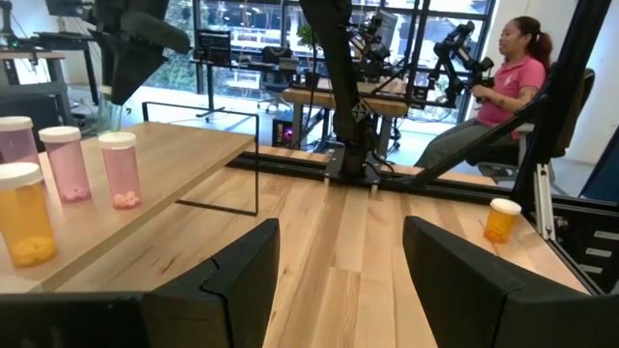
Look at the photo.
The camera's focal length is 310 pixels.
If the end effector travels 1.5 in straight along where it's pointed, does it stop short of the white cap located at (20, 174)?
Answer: yes
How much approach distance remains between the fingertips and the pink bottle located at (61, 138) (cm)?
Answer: 15.0 cm
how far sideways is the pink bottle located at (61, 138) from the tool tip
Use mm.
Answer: left: 215 mm
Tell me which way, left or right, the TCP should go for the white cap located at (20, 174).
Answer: left
